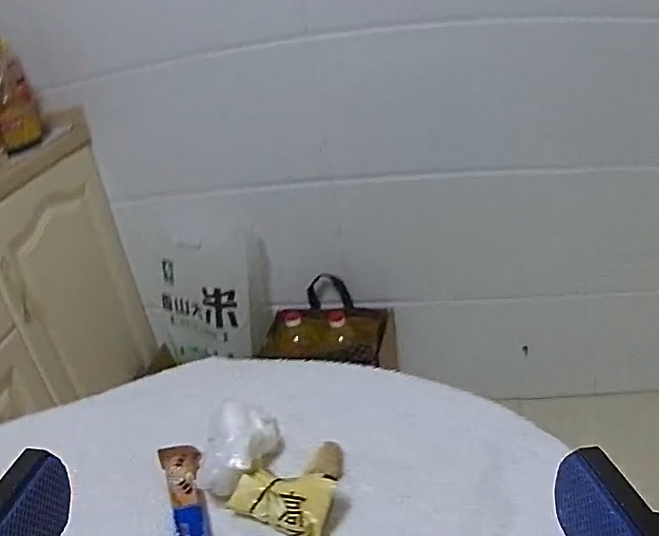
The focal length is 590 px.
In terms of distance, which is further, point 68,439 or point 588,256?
point 588,256

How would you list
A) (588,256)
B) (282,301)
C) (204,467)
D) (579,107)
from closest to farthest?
(204,467), (579,107), (588,256), (282,301)

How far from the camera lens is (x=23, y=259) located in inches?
39.02

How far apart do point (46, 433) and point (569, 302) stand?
1076 millimetres

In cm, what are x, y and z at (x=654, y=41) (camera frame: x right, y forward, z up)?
(59.4, 89.7, 41.4)

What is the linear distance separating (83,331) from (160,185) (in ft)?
1.168

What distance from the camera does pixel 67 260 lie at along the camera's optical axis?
1122mm

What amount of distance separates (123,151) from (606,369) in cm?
120.5

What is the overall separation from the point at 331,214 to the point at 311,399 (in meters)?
0.776

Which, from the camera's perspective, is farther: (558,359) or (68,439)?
(558,359)

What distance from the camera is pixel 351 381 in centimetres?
45.9

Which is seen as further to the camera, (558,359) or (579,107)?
(558,359)

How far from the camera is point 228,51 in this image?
1054mm

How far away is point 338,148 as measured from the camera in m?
1.119

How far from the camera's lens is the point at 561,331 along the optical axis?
4.073ft

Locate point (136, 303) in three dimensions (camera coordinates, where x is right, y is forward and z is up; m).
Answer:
(-0.470, 1.382, -0.085)

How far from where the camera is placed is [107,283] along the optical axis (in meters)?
1.264

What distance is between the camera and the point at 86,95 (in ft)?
3.748

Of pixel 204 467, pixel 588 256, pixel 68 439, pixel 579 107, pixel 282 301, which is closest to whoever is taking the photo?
pixel 204 467

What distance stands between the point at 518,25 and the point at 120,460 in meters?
0.925

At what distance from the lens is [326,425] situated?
1.376ft

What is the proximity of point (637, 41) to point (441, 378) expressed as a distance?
0.863 metres

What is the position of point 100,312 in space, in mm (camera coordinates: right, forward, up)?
(-508, 1237, -98)
